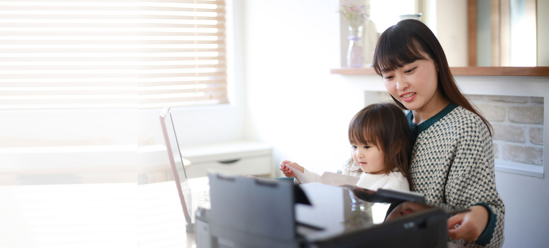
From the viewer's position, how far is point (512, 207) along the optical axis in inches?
55.5

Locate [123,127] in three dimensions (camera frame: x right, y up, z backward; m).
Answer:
(-1.17, -0.02, -3.19)

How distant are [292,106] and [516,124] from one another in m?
1.44

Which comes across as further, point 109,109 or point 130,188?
point 130,188

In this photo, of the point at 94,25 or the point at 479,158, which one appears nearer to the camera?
the point at 479,158

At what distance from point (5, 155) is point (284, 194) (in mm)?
3581

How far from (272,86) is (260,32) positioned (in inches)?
15.8

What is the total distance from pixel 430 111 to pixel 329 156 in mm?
1338

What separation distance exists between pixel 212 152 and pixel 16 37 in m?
1.58

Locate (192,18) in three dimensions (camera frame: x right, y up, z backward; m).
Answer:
(-0.59, 0.75, -2.94)

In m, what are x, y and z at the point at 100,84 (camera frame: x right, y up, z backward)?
(-1.30, 0.30, -3.09)

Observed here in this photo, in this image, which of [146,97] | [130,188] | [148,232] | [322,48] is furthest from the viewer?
[130,188]

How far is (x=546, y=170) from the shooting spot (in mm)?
1271

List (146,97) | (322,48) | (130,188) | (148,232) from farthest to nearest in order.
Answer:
1. (130,188)
2. (146,97)
3. (322,48)
4. (148,232)

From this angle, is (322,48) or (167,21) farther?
(167,21)

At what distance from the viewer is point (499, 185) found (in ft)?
4.80

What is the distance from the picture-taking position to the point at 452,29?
1.86 meters

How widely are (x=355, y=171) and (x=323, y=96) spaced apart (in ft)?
4.02

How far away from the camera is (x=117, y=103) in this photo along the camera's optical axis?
3.14m

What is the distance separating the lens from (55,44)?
286cm

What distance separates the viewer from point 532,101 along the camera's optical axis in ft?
4.54

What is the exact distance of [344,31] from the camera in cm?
218

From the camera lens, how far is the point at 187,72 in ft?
9.75
